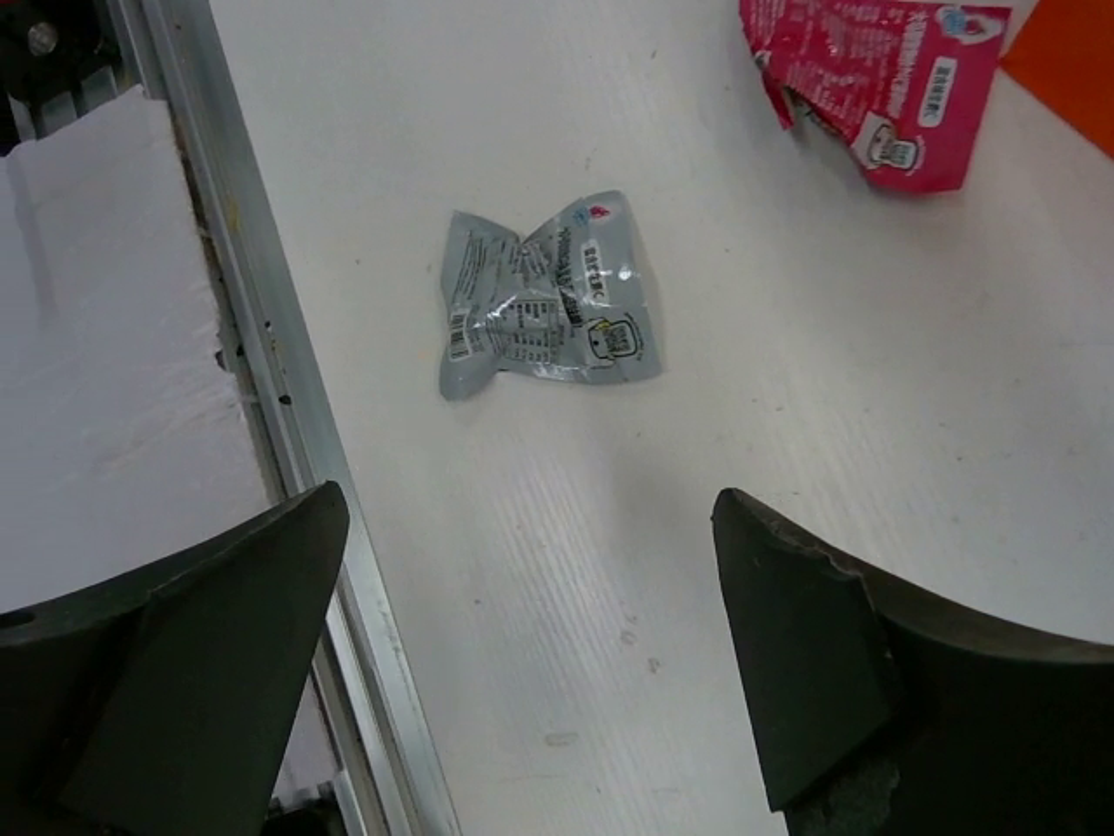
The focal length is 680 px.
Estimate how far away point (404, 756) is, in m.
0.307
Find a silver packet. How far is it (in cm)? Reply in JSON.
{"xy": [549, 314], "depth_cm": 28.4}
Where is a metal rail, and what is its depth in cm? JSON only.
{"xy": [279, 384], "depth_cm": 34.0}
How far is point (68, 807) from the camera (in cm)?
7.0
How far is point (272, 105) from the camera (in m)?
0.348
